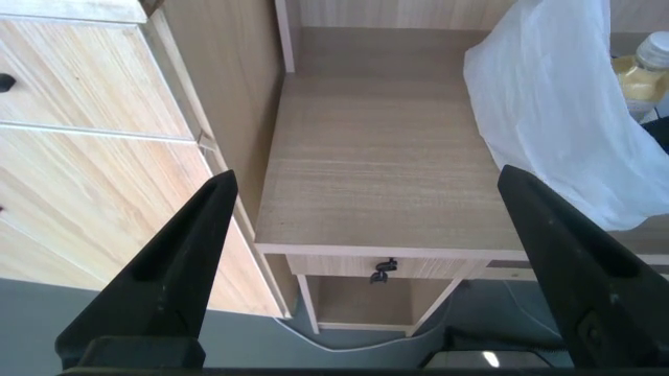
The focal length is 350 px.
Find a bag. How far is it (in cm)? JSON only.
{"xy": [544, 106], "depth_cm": 40.1}
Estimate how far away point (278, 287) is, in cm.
81.2
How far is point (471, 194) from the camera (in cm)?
45.9
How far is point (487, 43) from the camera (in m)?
0.494
